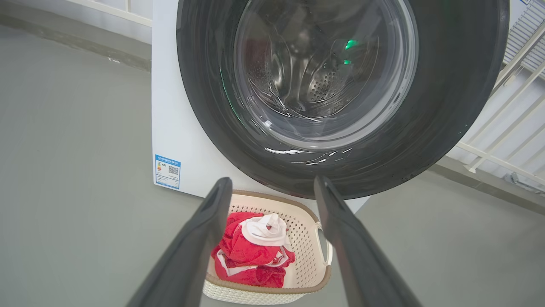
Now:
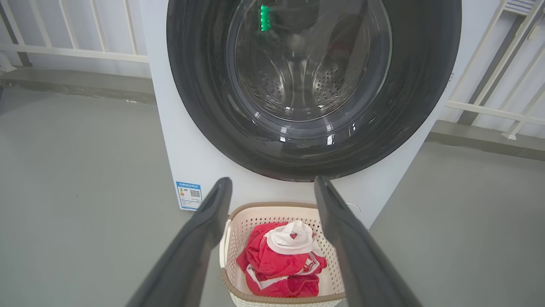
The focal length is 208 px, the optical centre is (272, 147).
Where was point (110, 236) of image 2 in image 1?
[72, 200]
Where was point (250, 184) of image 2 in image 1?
[233, 171]
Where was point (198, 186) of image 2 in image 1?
[178, 164]
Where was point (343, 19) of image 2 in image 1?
[361, 29]
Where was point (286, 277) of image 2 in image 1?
[255, 266]
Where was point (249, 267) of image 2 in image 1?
[220, 252]
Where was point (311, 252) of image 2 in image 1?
[282, 246]
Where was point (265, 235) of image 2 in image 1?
[240, 223]
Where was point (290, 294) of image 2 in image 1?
[257, 283]
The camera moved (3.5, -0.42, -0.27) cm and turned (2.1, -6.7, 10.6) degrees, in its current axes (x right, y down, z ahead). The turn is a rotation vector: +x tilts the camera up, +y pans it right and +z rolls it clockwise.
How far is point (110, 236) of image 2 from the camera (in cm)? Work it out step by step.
Same point in image 1: (72, 200)
Lens distortion: too large to triangulate
Depth ≈ 55.6 cm
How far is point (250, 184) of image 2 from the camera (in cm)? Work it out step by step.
Same point in image 1: (233, 171)
Lens distortion: small
With the camera's turn undone = (233, 171) rotated by (-2.1, 6.7, -10.6) degrees = (263, 183)
Disparity in x = 263 - 250 = 13 px
Pixels from centre = 263 - 272 = -9 px
Depth = (focal length · move right - pixels from centre · move ahead) / disparity = (208 · 3.5 - (-9) · (-0.27)) / 13 = (728 - 2.43) / 13 = 725.57 / 13 = 55.8 cm
